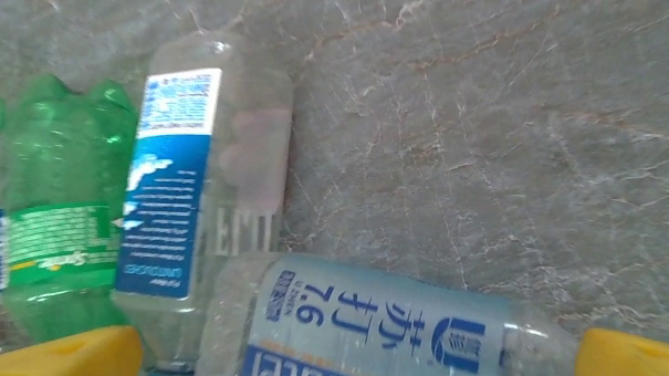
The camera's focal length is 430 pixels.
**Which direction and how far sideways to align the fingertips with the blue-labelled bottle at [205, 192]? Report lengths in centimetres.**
Left by 5.8 centimetres

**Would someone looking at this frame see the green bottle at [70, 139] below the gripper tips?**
No

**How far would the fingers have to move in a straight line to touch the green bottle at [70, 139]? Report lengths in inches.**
6.9 inches

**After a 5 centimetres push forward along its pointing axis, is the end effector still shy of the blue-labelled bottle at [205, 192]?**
Yes

